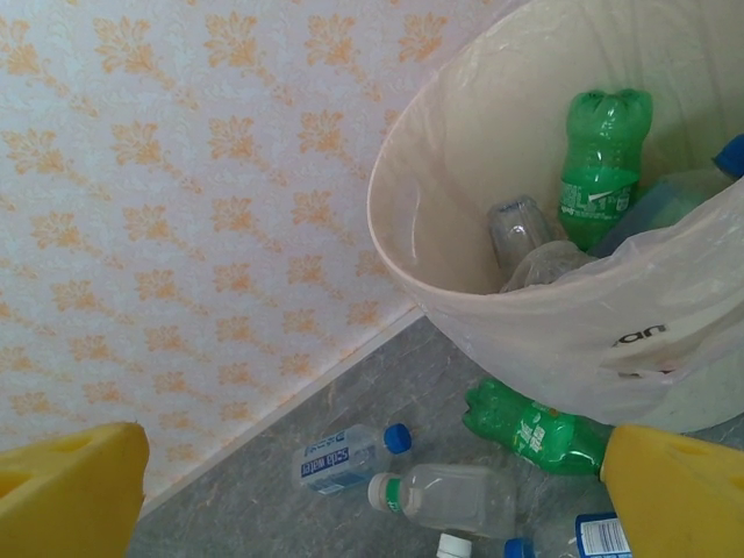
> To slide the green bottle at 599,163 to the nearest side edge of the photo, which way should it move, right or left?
Right
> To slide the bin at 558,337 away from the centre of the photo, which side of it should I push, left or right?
Left
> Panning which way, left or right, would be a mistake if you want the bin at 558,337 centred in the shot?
Left
